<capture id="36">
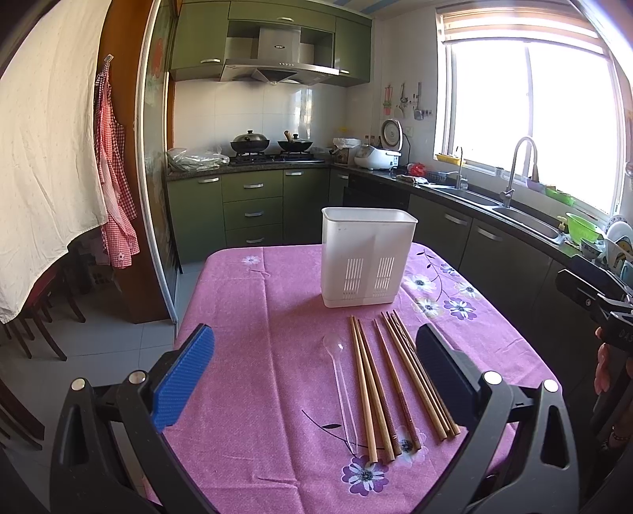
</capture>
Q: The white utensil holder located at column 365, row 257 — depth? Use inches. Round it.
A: 14 in
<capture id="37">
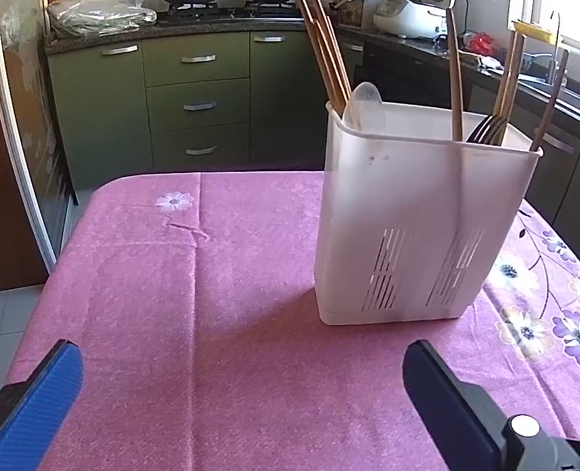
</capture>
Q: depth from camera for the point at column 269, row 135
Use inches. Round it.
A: 73 in
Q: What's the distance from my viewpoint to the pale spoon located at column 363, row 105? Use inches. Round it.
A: 9 in
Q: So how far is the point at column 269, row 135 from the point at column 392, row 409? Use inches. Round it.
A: 69 in
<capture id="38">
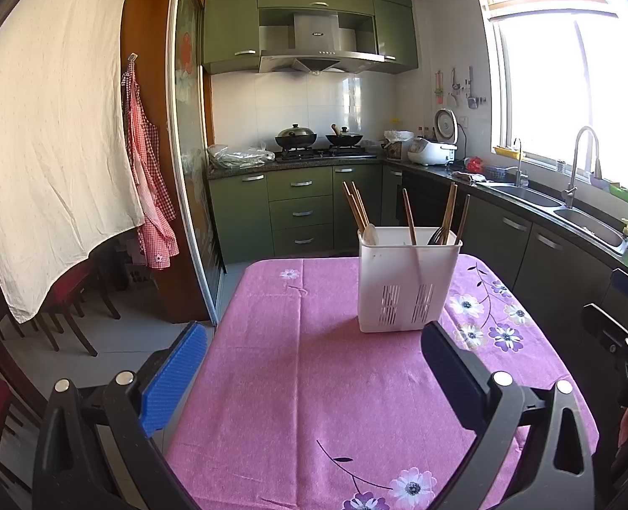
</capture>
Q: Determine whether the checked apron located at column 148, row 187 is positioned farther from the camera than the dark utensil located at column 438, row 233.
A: Yes
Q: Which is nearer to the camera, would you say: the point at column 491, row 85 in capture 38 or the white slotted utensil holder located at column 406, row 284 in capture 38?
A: The white slotted utensil holder located at column 406, row 284 in capture 38
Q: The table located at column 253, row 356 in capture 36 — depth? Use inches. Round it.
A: 12 in
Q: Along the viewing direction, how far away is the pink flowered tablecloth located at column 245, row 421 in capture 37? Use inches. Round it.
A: 9 in
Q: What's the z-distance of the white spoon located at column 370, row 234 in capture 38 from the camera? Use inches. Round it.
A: 14 in
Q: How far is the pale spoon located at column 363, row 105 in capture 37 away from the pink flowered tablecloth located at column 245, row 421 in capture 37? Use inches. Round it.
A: 8 in
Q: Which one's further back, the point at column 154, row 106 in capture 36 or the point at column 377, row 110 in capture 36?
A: The point at column 377, row 110 in capture 36
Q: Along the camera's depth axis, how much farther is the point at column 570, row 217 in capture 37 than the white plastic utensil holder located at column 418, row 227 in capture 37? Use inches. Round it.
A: 21 in
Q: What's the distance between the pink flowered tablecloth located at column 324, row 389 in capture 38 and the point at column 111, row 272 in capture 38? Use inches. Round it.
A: 86 in
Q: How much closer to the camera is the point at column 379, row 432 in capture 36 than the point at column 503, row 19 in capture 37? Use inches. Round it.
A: 43 in
